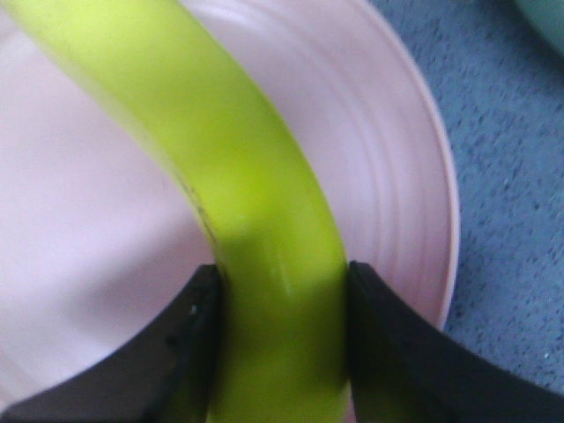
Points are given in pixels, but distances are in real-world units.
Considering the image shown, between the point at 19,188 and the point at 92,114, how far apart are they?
36 millimetres

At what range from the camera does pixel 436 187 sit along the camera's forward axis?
15.4cm

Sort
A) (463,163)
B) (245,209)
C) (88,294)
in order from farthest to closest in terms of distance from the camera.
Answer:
(463,163)
(88,294)
(245,209)

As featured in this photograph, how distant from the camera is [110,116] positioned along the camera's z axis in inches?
6.33

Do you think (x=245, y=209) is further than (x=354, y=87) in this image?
No

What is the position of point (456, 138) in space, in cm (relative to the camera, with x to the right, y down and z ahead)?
(7.2, -2.3, 18.1)

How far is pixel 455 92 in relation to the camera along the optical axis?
7.24 inches

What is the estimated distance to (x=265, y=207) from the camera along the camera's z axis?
0.321 ft

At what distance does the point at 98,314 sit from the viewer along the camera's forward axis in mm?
151

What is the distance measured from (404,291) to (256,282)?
77mm

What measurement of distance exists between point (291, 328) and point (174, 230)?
7.7 cm

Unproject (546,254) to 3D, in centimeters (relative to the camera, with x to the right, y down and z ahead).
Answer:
(10.7, 2.5, 17.8)

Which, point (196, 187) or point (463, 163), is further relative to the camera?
point (463, 163)

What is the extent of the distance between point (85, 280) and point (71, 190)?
32 mm

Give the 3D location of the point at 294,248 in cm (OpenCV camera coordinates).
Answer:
(0.3, 1.3, 9.9)

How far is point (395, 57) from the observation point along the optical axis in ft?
0.519

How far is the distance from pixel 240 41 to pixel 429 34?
3.20 inches

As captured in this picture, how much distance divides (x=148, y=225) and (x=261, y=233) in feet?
0.242

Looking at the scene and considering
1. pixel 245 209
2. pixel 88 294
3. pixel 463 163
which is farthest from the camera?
pixel 463 163

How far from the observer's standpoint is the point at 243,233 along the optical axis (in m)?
0.098

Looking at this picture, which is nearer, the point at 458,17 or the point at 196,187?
the point at 196,187

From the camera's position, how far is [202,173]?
0.098 m

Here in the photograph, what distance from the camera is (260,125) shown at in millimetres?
101
